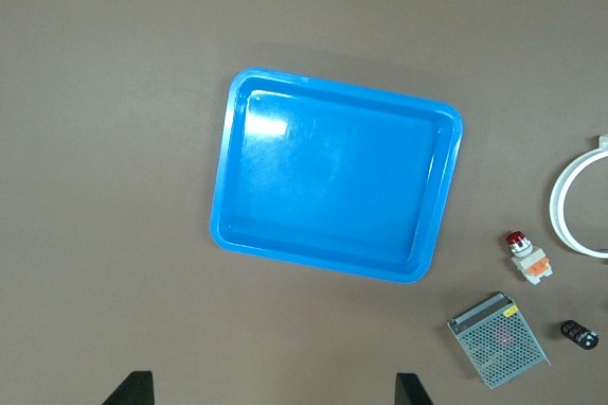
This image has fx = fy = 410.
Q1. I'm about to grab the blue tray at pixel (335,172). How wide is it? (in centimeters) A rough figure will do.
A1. 33 centimeters

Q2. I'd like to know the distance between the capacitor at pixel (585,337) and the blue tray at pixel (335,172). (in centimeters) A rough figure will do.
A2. 45 centimeters

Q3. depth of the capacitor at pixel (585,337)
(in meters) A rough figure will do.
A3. 0.61 meters

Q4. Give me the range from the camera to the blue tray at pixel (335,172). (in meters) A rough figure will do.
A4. 0.62 meters

